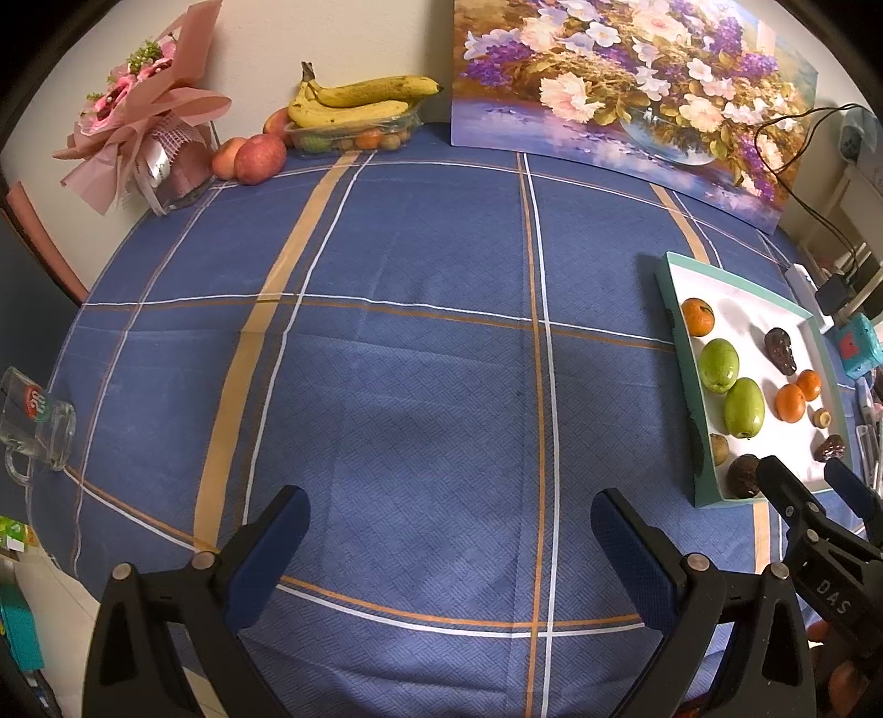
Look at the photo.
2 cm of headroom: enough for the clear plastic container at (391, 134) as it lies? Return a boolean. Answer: False
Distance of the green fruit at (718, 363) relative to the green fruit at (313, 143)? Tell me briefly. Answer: Straight line: 53.7 cm.
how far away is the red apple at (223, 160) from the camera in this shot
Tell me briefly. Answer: Approximately 33.0 cm.
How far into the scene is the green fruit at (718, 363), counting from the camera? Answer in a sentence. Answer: It's about 20.2 cm away.
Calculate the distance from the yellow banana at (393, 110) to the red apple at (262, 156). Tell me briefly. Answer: approx 18.2 cm
